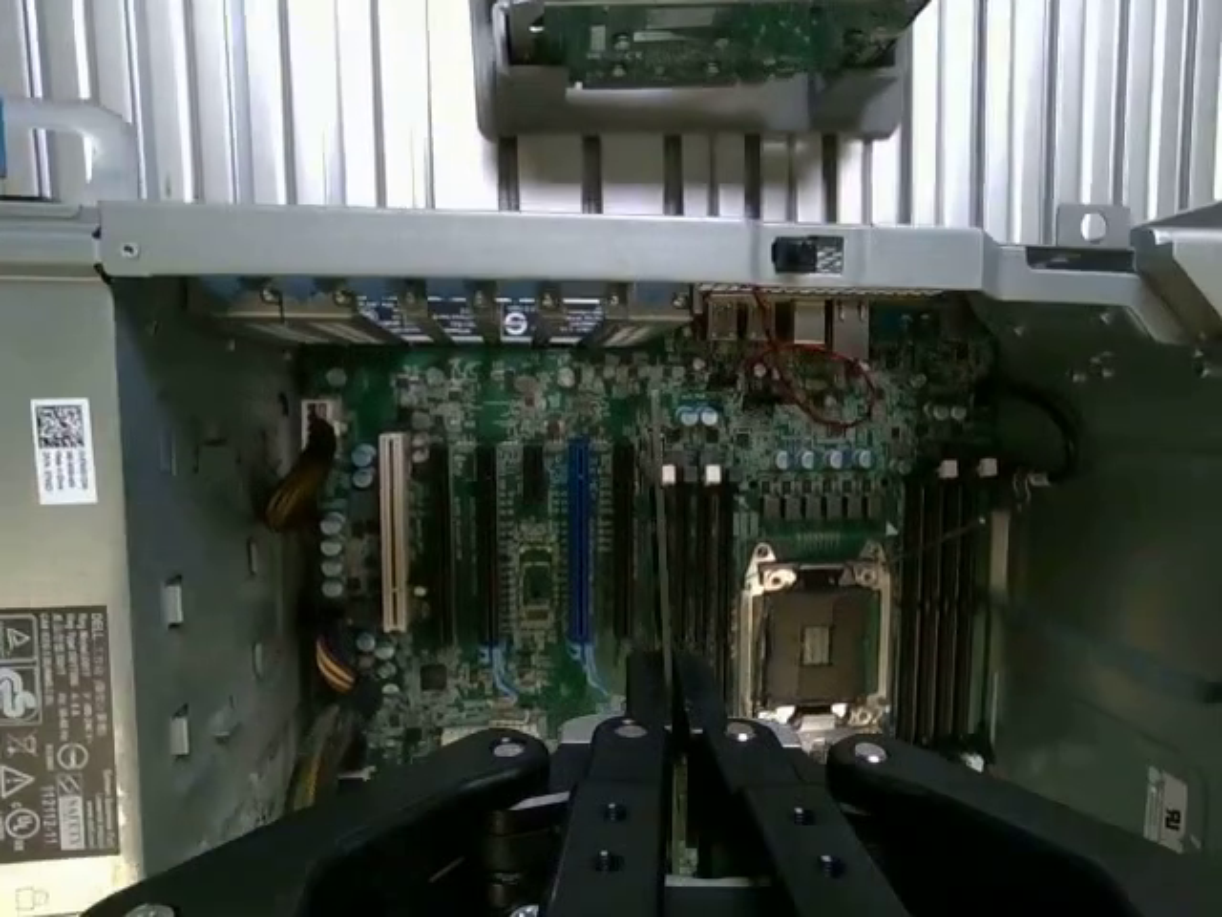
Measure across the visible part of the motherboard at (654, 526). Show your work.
True size ≈ 27.6 cm
Endpoints: (316, 552), (903, 507)
Size in the image = √((903 − 316)² + (552 − 507)²) = 589 px
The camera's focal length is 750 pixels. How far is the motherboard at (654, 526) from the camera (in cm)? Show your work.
Distance = focal length × true size / size in the image = 750 × 27.6 / 589 = 35.1 cm
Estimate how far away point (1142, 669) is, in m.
0.28
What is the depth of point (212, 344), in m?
0.24
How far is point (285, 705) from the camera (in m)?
0.31
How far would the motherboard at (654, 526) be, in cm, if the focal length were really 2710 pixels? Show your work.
Distance = focal length × true size / size in the image = 2710 × 27.6 / 589 = 127.0 cm
